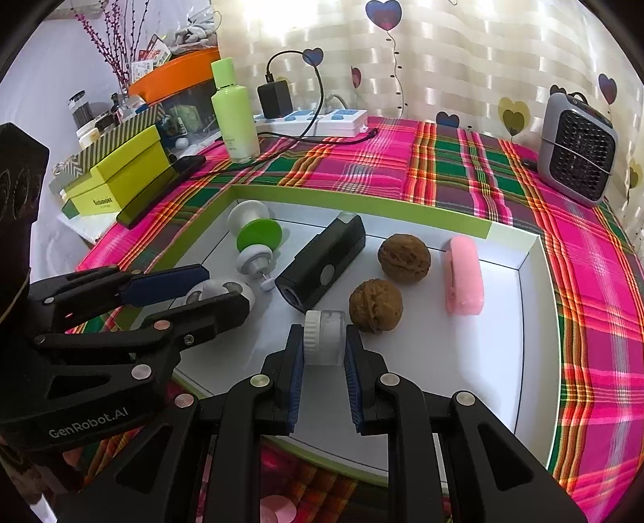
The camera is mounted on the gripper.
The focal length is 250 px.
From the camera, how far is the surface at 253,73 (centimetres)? 43.1 cm
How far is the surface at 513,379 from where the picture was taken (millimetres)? 94 mm
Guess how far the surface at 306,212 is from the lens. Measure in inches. 7.3 in
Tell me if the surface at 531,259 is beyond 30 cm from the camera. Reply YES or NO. NO
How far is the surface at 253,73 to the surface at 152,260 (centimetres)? 48.3 cm
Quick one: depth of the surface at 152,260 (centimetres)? 20.4 cm
